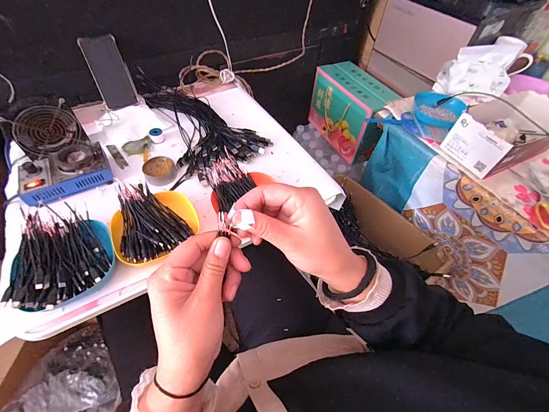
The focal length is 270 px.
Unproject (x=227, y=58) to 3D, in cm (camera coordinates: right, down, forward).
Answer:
(-13.9, -43.9, 78.8)

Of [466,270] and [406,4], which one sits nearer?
[466,270]

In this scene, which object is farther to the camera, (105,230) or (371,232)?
(371,232)

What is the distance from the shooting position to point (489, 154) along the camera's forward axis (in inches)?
21.43

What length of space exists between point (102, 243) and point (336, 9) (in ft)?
3.16

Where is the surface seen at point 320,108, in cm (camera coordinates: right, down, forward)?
(18.6, -39.2, 106.8)

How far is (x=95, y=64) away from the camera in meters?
0.62

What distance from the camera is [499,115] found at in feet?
1.96

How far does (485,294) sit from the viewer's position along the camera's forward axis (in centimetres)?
65.0

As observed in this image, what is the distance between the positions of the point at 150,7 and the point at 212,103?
27.2 centimetres

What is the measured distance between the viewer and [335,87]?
3.093ft

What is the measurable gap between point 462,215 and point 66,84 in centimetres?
101.8

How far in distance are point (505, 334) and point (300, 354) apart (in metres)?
0.23

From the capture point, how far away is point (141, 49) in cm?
70.7

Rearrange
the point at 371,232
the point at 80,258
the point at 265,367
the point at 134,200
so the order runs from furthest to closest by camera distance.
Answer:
the point at 371,232, the point at 134,200, the point at 80,258, the point at 265,367

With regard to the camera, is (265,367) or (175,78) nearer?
(265,367)

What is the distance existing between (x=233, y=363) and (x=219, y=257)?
19.5 cm

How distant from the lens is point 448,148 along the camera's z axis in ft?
2.02

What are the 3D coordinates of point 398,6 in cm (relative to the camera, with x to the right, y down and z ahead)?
(38.2, -61.3, 81.6)

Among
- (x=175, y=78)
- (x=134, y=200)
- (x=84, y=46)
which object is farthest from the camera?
(x=175, y=78)

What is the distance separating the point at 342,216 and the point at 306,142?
0.45 meters

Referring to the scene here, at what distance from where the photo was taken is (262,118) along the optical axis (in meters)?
0.71

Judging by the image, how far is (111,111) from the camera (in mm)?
655
